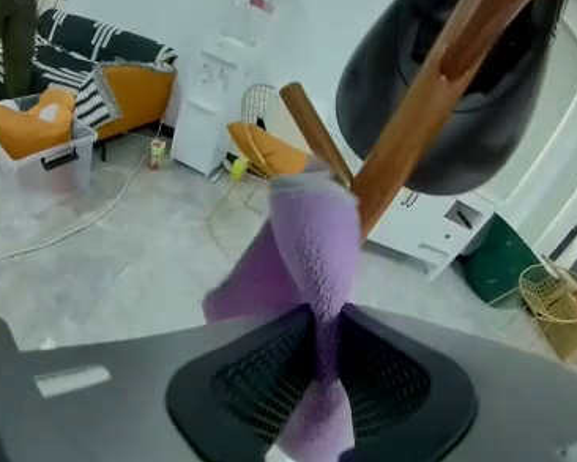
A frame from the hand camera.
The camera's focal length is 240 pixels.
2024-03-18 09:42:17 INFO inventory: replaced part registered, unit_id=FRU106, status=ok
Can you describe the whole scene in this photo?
A gripper with black pads holds a purple cloth next to a brown wooden rod, with a dark rounded object hanging nearby. Behind it is a room with a pale tiled floor, a sofa with an orange side and black-and-white covers, a white water dispenser and a white cabinet. A clear plastic bin with orange items in it sits on the left, and there is a green bin on the right.

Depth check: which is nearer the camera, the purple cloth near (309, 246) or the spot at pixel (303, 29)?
the purple cloth near (309, 246)

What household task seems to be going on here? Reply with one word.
Hanging

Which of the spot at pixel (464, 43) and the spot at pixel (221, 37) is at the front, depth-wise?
the spot at pixel (464, 43)

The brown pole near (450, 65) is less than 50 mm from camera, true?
no

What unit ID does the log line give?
The unit ID in the log line is FRU106.

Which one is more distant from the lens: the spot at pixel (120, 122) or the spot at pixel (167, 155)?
the spot at pixel (167, 155)

